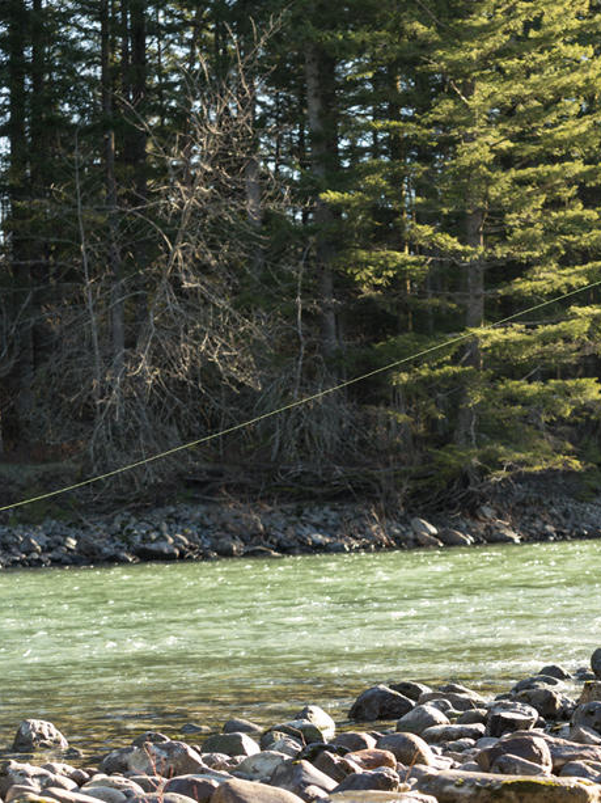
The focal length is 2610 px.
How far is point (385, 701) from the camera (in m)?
12.367
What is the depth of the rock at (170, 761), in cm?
996.9
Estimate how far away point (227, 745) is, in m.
10.453
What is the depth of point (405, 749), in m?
9.852
